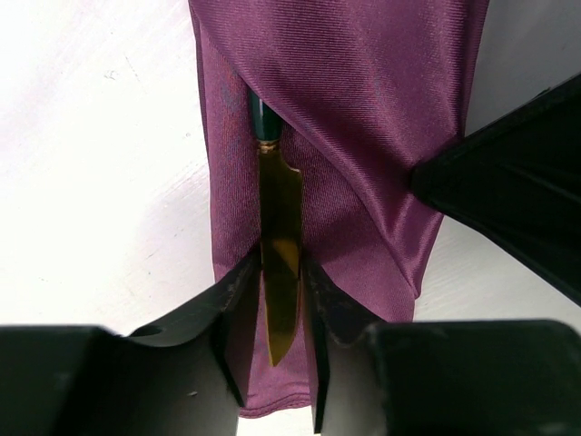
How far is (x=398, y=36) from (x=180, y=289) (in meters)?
0.146

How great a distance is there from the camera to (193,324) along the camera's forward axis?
76mm

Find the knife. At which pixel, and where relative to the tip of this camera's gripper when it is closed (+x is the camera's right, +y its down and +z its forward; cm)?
(280, 228), offset (0.1, -1.4, -0.7)

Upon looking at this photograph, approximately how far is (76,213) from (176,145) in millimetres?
64

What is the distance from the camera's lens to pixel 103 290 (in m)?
0.186

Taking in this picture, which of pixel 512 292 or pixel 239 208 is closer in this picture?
pixel 239 208

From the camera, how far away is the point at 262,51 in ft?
0.343

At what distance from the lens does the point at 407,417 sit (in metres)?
0.029

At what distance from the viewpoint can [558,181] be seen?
9.1 centimetres

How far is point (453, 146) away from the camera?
0.369 ft

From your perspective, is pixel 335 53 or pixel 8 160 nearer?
pixel 335 53

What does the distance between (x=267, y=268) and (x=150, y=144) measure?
6.9 centimetres

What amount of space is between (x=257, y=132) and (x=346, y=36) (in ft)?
0.133

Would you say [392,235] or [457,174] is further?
[392,235]

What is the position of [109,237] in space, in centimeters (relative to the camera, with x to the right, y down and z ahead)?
(-8.7, 0.7, 16.8)

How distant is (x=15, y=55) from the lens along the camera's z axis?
0.131 m

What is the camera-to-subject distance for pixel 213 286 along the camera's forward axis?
0.105 metres

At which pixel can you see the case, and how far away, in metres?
(362, 100), 0.112 metres

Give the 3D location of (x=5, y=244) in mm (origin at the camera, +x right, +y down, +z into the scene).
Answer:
(-146, 11, 178)
